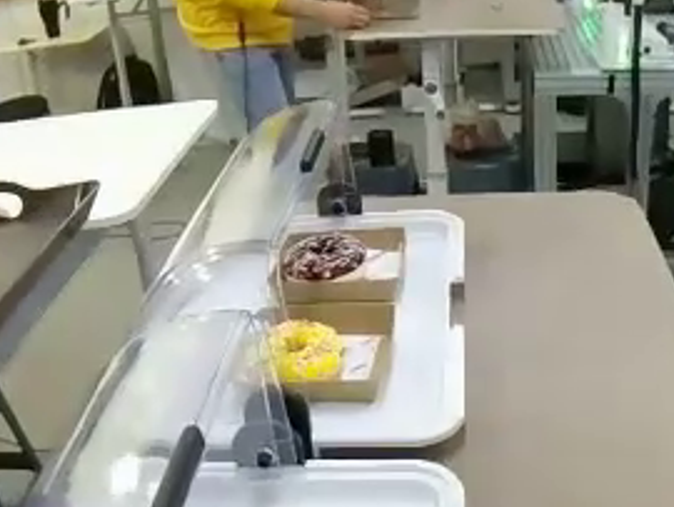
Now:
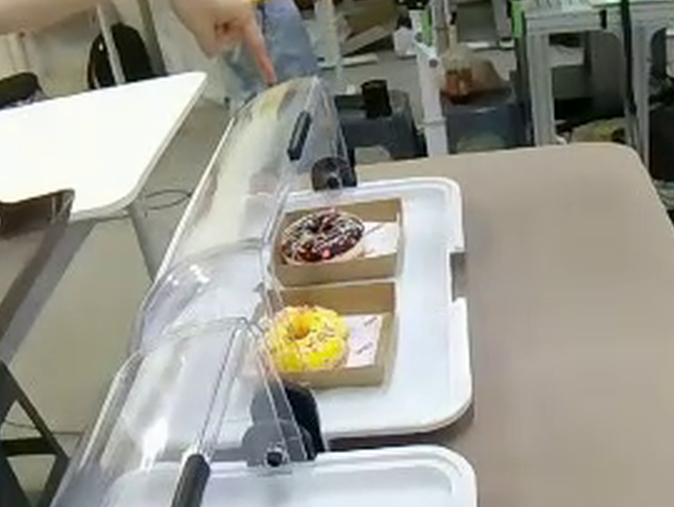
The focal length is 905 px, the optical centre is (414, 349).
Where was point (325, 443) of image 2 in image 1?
[315, 450]
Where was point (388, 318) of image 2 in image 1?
[384, 339]
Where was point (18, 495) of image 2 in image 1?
out of view
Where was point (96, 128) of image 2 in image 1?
[105, 145]
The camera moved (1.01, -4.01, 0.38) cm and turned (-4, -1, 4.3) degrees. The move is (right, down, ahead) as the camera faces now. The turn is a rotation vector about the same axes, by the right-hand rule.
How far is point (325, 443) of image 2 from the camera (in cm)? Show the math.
Same point in image 1: (315, 450)
Lens distortion: small
Corrected for the turn = (315, 450) rotated by (4, 1, -4.3) degrees = (337, 393)
Parallax in y = 393 - 443 = -50 px
Pixels from centre = 393 - 349 = 44 px
Depth = (focal length * move down - pixels from centre * move ahead) / parallax = (905 * (-4.01) - 44 * 0.38) / (-50) = (-3629.05 - 16.72) / (-50) = -3645.77 / (-50) = 72.9 cm
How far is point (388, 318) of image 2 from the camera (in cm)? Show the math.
Same point in image 1: (384, 339)
Lens distortion: small
Corrected for the turn = (384, 339) rotated by (4, 1, -4.3) degrees = (397, 277)
Parallax in y = 277 - 318 = -41 px
Pixels from centre = 277 - 349 = -72 px
Depth = (focal length * move down - pixels from centre * move ahead) / parallax = (905 * (-4.01) - (-72) * 0.38) / (-41) = (-3629.05 - (-27.36)) / (-41) = -3601.69 / (-41) = 87.8 cm
